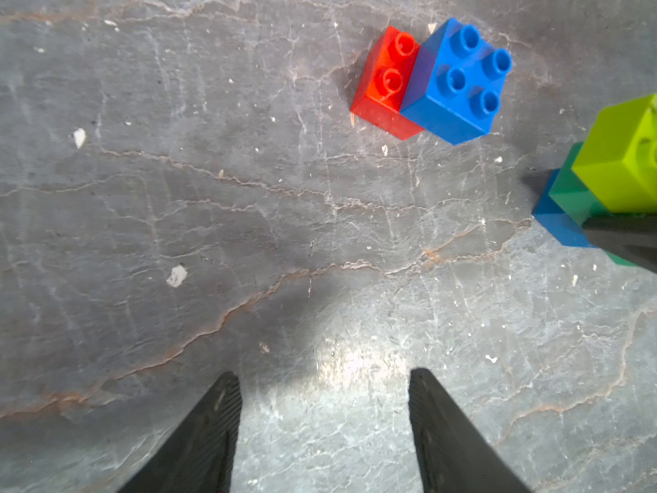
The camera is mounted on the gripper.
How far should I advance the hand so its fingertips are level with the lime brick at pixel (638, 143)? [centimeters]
5.2 centimeters.

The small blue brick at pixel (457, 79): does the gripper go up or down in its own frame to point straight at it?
Up.

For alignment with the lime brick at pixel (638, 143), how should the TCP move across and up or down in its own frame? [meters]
0.123 meters to the right, then 0.062 meters up.

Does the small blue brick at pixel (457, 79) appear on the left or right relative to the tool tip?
Right.

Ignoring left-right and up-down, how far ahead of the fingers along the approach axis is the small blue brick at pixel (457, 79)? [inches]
2.3 inches.

